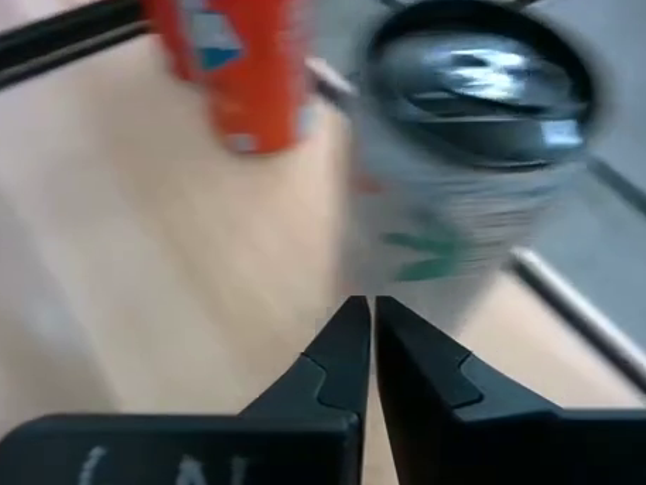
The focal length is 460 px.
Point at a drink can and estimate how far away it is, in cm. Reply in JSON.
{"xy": [248, 24], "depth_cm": 20.5}
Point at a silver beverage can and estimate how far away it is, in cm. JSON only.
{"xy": [474, 103], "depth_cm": 11.0}
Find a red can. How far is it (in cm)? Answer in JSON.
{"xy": [166, 19], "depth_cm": 27.2}
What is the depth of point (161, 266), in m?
0.24
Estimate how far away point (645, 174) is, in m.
1.46
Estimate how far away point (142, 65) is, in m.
0.32
